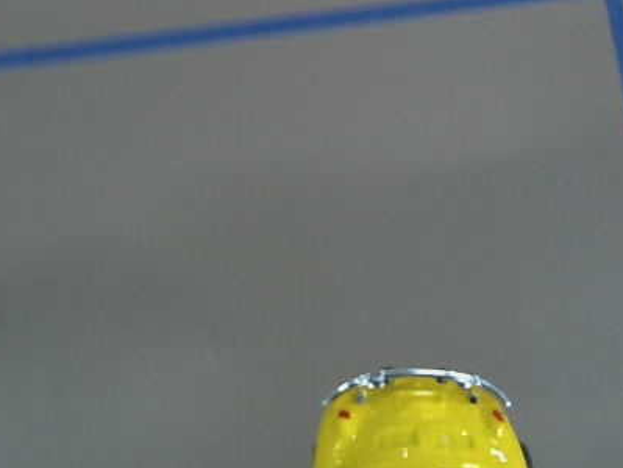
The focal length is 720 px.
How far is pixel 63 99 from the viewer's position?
1.287ft

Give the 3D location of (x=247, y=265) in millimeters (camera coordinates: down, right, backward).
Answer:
(17, -33, -385)

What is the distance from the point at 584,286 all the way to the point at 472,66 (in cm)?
13.2

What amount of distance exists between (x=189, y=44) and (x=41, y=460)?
23.0cm

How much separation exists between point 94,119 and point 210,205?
0.254 feet

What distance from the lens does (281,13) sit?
39.0 cm

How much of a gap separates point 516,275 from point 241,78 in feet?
0.594

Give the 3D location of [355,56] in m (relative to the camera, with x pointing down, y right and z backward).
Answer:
(-0.097, 0.024, -0.387)

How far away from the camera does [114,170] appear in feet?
1.276

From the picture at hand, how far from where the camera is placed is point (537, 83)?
382mm

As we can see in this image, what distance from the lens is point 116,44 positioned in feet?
1.290

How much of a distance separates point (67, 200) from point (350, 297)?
0.517 ft

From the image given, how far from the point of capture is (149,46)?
39.2cm

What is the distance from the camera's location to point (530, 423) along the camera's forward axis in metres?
0.372

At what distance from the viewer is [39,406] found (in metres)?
0.384

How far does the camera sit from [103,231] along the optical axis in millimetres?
387

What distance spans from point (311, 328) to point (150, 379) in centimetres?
8.7

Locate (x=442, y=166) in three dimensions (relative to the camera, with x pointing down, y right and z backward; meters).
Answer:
(-0.037, 0.071, -0.383)
